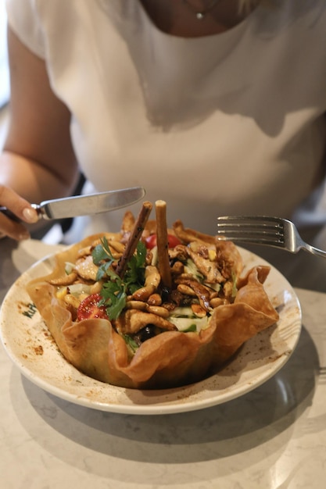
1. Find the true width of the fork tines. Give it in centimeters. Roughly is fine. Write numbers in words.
Two centimetres.
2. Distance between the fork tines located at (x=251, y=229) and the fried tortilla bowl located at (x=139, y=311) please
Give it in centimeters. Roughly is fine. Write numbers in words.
Thirteen centimetres.
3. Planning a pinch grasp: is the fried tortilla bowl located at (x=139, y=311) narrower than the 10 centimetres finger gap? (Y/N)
N.
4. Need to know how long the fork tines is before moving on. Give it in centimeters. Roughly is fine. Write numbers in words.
Six centimetres.
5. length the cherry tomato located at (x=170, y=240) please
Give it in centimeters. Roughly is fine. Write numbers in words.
Three centimetres.
